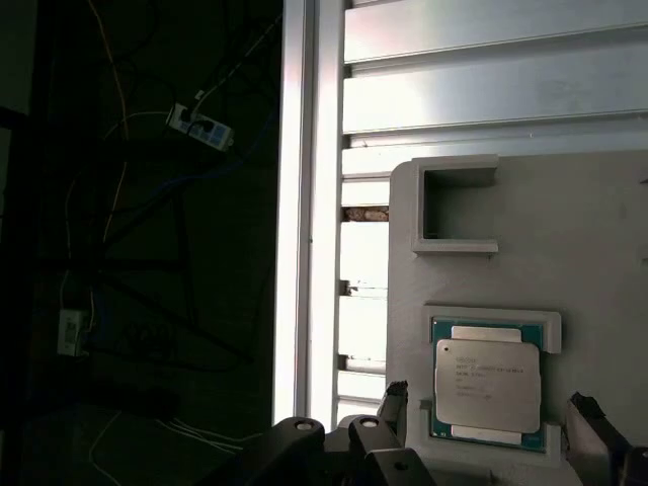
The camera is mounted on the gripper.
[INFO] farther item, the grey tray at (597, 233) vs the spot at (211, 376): the spot at (211, 376)
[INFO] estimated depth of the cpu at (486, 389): 17.5 cm
